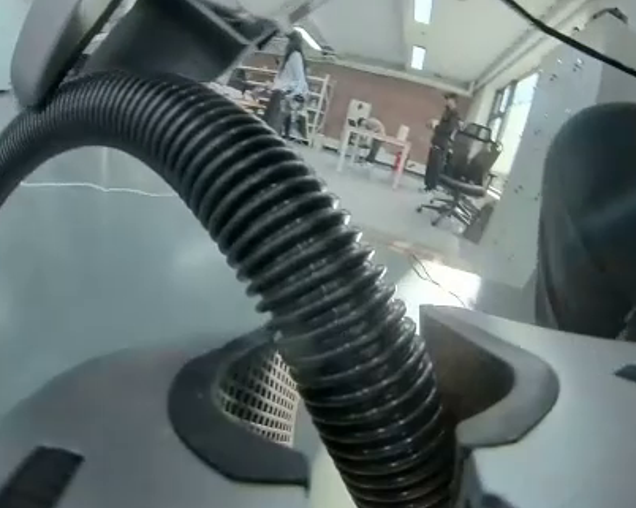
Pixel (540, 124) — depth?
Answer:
1.119 meters
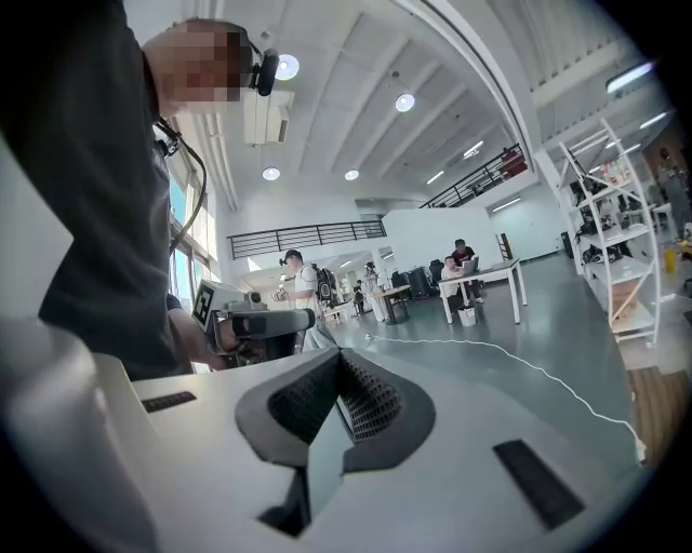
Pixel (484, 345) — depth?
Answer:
1.454 meters
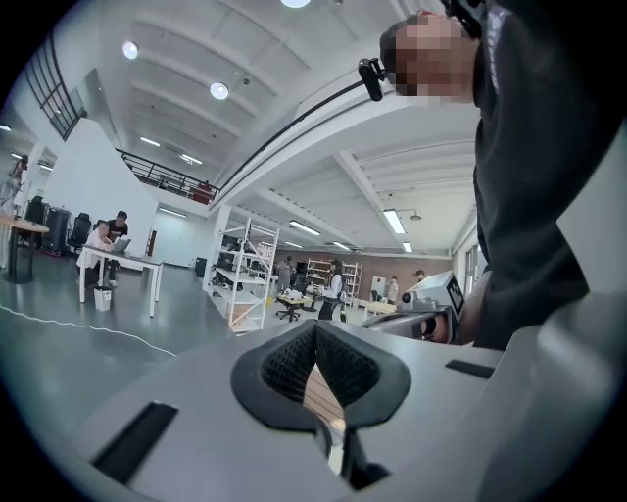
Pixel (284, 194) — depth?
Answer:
3.230 meters
